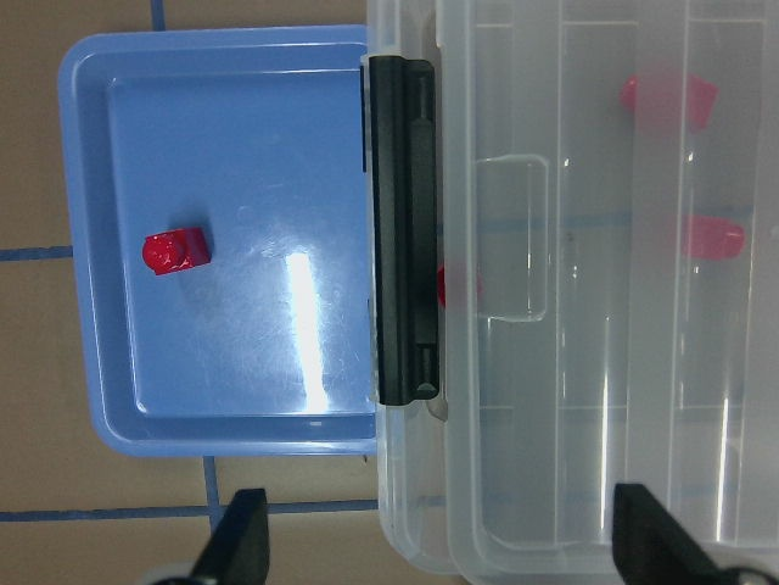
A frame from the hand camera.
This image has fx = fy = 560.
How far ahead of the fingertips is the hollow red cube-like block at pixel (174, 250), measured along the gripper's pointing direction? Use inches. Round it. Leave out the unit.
11
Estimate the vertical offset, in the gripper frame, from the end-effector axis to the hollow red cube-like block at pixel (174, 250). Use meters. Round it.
0.06 up
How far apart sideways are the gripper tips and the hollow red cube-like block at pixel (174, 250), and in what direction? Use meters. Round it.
0.18 left
